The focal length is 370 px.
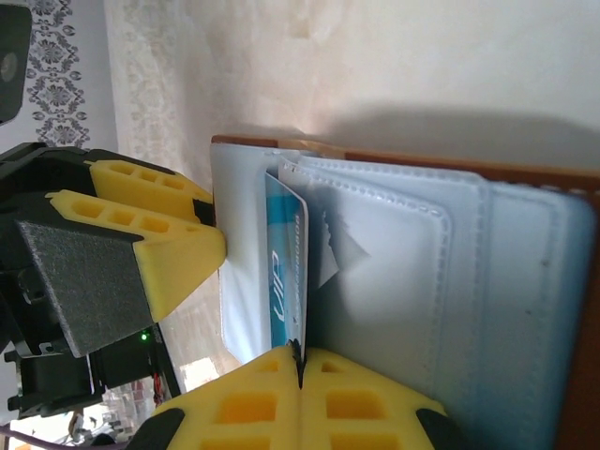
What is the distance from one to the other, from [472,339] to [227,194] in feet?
0.35

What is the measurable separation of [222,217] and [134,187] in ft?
0.14

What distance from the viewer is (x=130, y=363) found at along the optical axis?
435 millimetres

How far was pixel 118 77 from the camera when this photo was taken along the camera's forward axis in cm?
43.5

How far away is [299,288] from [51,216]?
0.286 feet

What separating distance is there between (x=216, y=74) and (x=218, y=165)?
1.71 inches

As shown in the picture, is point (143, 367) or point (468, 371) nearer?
point (468, 371)

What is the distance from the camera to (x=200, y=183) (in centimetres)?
20.7

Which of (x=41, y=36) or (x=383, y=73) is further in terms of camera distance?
(x=41, y=36)

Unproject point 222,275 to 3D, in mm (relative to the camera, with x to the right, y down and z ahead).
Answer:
(-34, 20, 164)

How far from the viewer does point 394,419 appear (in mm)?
60

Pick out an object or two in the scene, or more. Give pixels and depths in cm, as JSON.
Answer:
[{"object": "sleeves", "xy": [525, 272], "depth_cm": 5.5}]

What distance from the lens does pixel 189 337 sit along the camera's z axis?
29.9 cm

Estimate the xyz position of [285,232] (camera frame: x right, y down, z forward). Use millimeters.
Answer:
(-4, 1, 104)

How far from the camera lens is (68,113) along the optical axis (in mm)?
554

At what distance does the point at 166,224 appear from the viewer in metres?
0.14

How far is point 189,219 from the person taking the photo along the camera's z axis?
0.561 ft

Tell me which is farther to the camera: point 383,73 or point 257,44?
point 257,44
